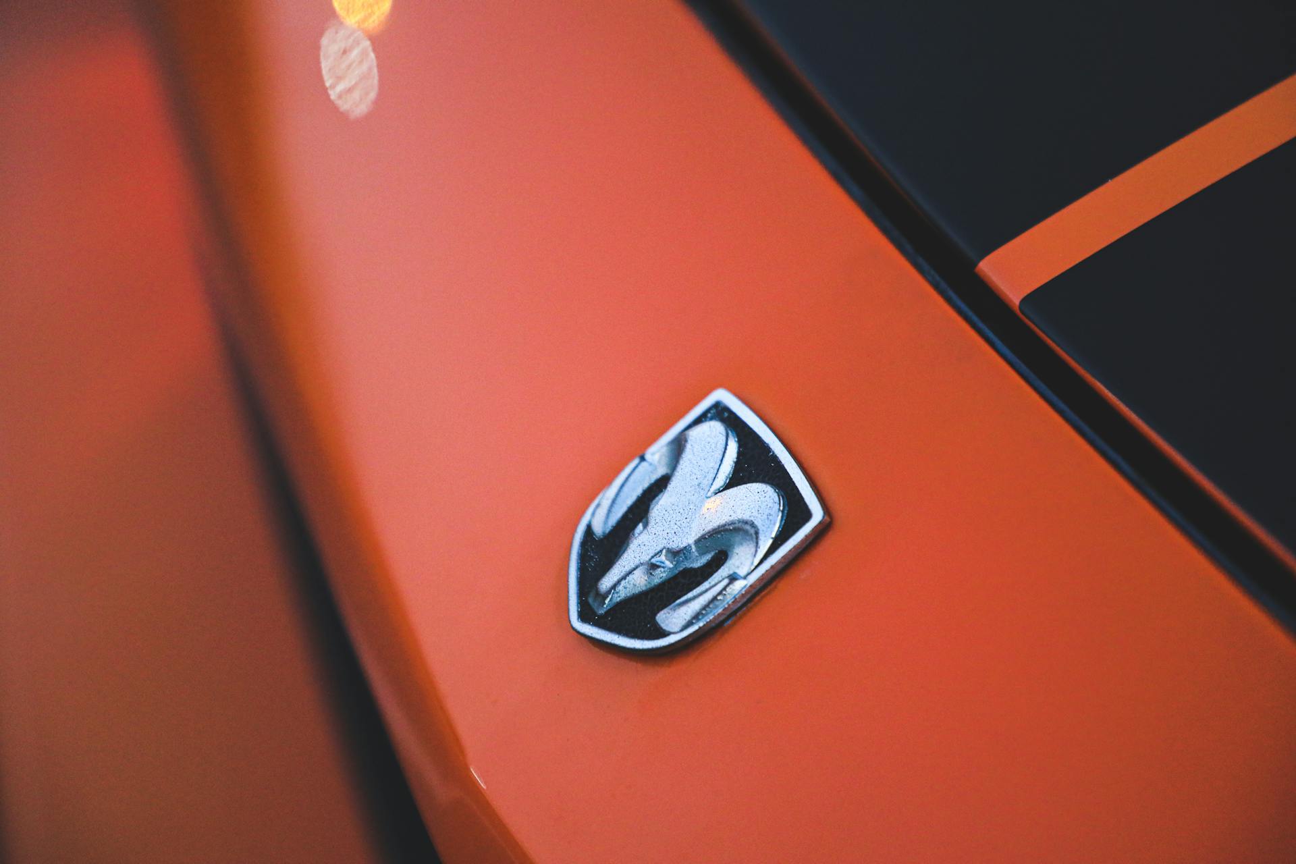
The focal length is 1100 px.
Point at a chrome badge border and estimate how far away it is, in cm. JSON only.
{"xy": [760, 569], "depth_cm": 23.6}
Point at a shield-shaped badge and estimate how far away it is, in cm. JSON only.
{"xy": [690, 530], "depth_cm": 24.7}
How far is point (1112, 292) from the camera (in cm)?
23.1
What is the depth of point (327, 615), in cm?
29.6
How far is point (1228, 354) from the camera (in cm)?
22.0
